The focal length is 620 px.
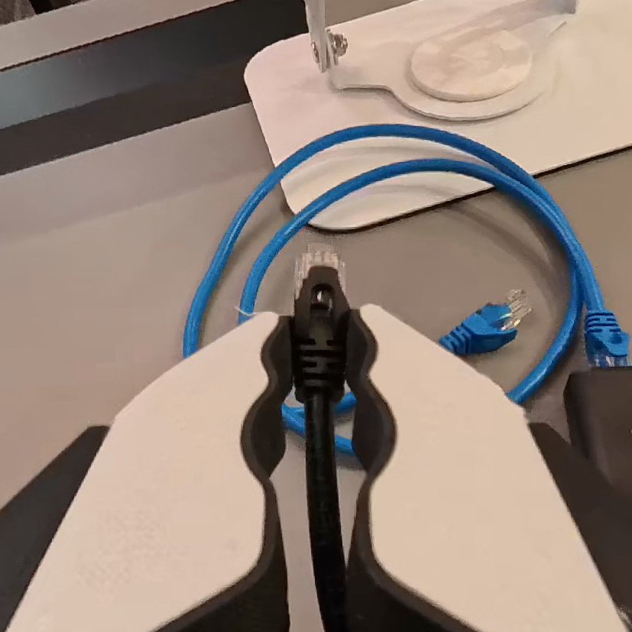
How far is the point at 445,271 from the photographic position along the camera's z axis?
0.871ft

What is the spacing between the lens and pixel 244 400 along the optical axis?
0.098 m

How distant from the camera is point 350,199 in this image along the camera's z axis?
11.69 inches

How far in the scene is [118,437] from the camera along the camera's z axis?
9.0cm

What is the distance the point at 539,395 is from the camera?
223 millimetres

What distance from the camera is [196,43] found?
1.357ft

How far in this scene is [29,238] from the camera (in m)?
0.322
